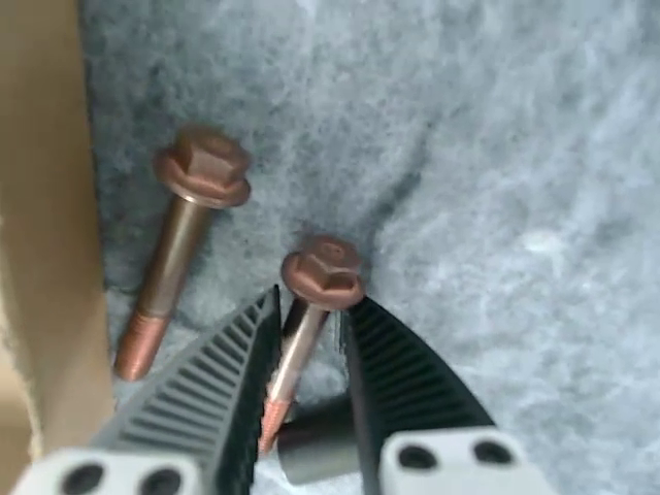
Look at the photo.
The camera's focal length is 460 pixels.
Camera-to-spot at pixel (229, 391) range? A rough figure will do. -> 0.09 metres.
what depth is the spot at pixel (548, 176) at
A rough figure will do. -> 0.11 metres.
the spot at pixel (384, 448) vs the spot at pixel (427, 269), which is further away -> The spot at pixel (427, 269).
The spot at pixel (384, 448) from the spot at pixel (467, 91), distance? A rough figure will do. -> 0.07 metres.
